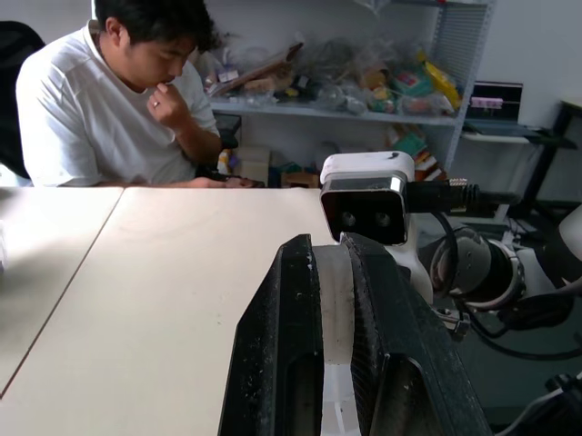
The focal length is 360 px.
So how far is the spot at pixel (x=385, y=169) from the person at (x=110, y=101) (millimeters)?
803
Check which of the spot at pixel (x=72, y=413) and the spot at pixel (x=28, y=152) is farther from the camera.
spot at pixel (x=28, y=152)
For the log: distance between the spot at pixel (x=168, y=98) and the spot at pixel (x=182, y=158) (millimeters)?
195
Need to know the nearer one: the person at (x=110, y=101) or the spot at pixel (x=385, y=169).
spot at pixel (x=385, y=169)
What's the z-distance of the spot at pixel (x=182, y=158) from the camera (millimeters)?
994
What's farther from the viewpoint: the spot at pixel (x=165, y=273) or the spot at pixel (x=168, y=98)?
spot at pixel (x=168, y=98)
